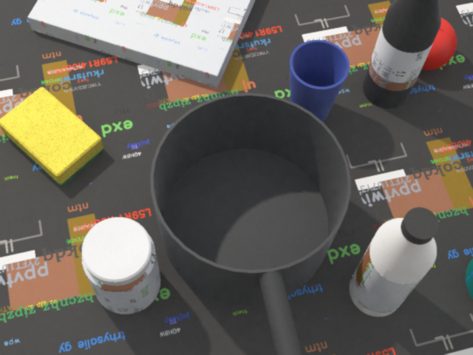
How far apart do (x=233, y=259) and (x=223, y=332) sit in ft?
0.27

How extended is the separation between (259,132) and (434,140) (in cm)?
22.2

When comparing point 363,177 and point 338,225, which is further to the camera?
point 363,177

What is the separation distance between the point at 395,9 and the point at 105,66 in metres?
0.37

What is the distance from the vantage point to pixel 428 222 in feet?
2.03

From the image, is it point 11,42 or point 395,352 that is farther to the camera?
point 11,42

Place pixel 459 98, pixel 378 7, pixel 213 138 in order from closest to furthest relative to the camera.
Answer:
pixel 213 138, pixel 459 98, pixel 378 7

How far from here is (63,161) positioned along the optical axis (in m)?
0.81

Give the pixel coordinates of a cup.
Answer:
(317,72)

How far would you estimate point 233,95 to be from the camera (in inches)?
29.80

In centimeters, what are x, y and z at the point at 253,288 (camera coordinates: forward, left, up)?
(71.7, -1.7, -11.1)

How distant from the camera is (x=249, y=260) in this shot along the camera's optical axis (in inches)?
31.18

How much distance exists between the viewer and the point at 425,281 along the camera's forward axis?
792 millimetres

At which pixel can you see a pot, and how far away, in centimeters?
(250, 201), 82.4 centimeters

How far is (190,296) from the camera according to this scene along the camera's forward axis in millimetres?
776

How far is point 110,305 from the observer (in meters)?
0.74

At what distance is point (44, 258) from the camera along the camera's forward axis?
789 millimetres

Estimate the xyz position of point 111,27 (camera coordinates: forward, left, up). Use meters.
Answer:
(0.901, 0.157, 0.188)

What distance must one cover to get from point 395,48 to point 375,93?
94 millimetres
